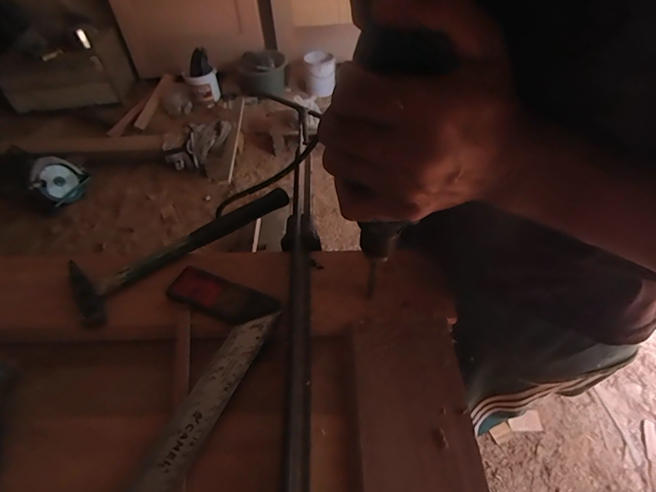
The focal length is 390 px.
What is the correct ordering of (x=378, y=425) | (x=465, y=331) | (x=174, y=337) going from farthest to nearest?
1. (x=465, y=331)
2. (x=174, y=337)
3. (x=378, y=425)

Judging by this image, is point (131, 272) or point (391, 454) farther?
point (131, 272)

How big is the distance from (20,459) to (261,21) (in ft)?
7.598

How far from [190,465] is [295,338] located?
0.456 ft

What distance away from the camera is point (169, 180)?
1756mm

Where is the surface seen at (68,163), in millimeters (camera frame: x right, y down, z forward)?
(-1094, -348, 1634)

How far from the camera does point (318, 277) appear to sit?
444mm

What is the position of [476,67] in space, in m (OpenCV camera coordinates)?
(0.073, -0.088, 0.192)

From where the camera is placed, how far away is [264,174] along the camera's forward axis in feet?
5.679

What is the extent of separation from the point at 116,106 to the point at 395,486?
2.388 metres

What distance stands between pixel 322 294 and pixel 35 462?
11.19 inches

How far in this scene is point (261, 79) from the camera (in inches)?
82.44

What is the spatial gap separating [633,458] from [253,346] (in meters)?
1.161

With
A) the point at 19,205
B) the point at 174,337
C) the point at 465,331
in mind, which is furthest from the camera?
the point at 19,205

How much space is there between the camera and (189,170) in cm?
179.6

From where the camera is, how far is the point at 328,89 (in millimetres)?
2089

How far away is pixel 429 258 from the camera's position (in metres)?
0.430

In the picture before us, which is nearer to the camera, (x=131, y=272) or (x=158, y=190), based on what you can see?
(x=131, y=272)

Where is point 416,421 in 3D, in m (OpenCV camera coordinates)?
(0.077, 0.153, 0.339)

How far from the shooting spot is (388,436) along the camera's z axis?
330 mm

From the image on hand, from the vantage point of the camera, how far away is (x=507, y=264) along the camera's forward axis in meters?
0.357

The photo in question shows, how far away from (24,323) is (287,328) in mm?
267

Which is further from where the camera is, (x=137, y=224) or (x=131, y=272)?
(x=137, y=224)
